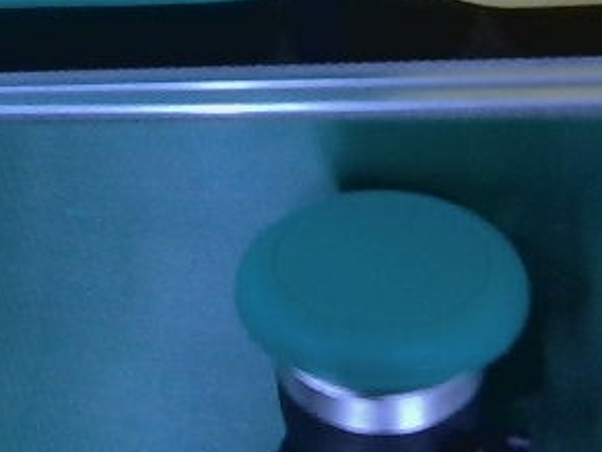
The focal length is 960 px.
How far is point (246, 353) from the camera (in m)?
0.17
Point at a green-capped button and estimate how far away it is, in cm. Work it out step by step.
Location: (382, 292)
Edges: (238, 292), (528, 292)
Apparent size = 528 - 238 = 290 px
True size: about 4.1 cm
Distance from the camera = focal length * true size / apparent size = 960 * 4.1 / 290 = 13.6 cm
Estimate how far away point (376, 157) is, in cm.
14.6
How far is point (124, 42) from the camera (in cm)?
22.0
